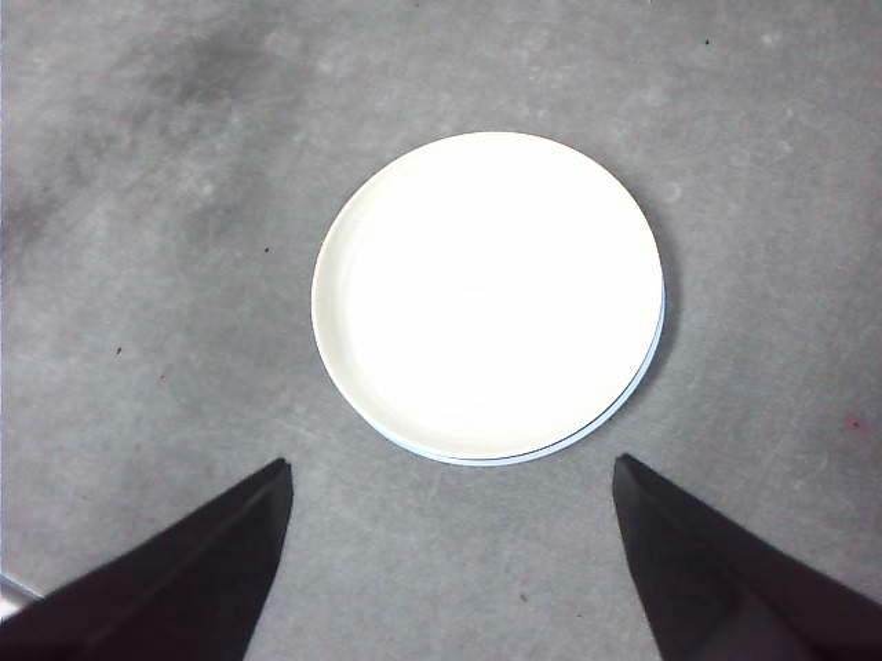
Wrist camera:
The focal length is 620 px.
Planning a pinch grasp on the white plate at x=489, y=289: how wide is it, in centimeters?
20.9 cm
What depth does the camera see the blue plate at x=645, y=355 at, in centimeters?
33.4 cm
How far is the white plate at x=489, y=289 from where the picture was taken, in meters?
0.391 m
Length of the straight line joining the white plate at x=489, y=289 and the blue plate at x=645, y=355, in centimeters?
10.6 cm
